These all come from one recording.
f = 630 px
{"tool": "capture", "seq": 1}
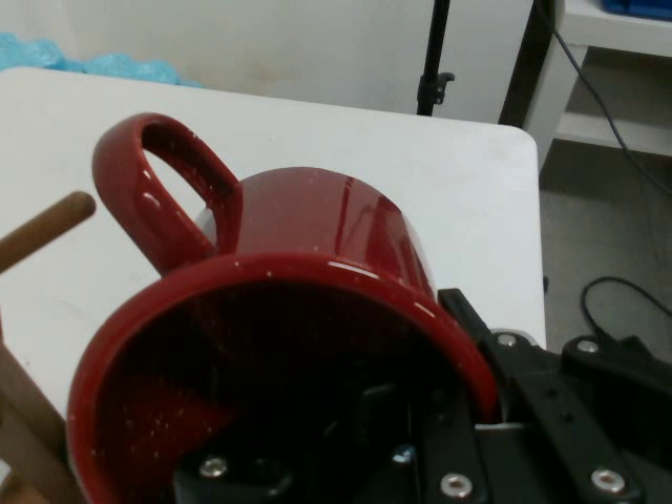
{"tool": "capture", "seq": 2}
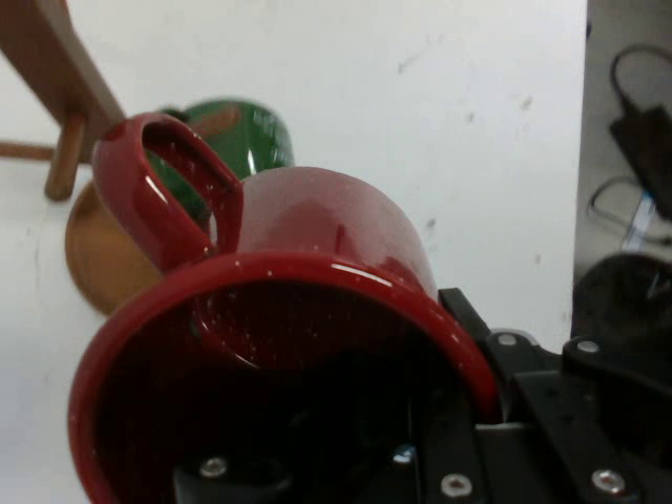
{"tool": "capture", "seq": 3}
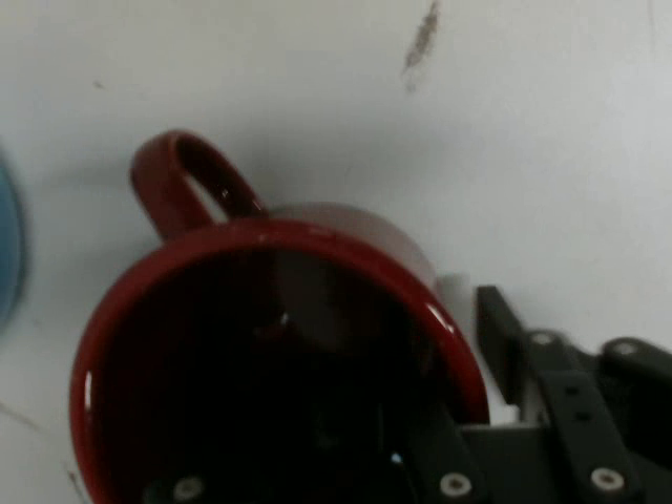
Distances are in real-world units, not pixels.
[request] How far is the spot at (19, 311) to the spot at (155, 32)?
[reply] 11.5 cm.
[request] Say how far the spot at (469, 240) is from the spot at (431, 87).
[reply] 5.2 cm.
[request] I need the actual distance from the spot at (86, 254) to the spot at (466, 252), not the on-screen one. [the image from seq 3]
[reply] 13.6 cm.
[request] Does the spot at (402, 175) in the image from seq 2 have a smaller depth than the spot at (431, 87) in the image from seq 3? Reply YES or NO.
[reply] NO.
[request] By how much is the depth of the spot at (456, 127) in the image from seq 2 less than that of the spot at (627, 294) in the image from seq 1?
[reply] 66.8 cm.
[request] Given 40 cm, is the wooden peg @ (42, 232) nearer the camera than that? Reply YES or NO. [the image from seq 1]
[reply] YES.
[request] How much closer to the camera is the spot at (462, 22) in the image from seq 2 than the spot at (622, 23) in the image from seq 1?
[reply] 41.3 cm.
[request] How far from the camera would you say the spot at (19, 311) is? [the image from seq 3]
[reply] 23.9 cm.
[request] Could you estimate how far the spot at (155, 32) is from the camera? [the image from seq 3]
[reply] 21.4 cm.
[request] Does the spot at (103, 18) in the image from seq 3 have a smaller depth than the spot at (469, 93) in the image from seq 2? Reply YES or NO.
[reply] YES.
